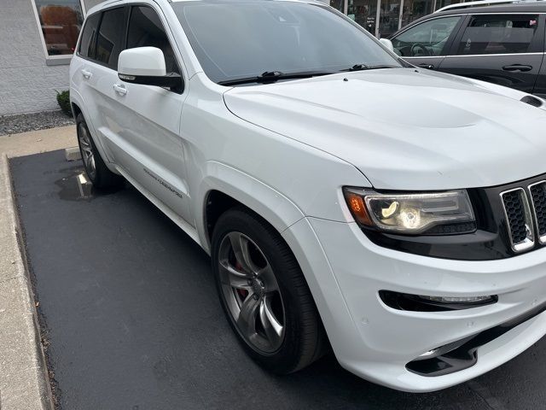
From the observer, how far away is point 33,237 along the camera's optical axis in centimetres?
397

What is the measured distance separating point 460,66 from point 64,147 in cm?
557

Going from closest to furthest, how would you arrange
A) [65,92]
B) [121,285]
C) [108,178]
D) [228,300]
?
[228,300] → [121,285] → [108,178] → [65,92]

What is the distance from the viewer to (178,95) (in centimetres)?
258

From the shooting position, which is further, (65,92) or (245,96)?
(65,92)

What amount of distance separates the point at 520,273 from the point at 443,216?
13.7 inches

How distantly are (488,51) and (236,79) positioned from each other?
3.79 metres

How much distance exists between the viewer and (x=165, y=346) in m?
2.57

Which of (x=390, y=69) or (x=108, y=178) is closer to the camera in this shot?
(x=390, y=69)

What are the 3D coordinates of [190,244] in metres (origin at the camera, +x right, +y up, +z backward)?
(-0.69, -0.33, -3.71)

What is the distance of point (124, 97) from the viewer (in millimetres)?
3289

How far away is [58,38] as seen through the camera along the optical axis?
8688 millimetres

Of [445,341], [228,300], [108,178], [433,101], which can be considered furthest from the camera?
[108,178]

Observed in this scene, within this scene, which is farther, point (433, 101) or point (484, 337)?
point (433, 101)

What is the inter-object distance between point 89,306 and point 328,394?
1701mm

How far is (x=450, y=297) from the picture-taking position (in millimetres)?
1538

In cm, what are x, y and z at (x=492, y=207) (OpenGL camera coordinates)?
(79, -1, -158)

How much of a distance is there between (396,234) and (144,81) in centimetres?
176

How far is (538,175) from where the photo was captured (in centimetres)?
172

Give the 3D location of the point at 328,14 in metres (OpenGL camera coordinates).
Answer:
(0.44, 1.48, -3.44)

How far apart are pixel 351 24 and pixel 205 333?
2564mm

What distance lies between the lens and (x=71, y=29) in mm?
8812

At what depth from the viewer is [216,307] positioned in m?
2.91
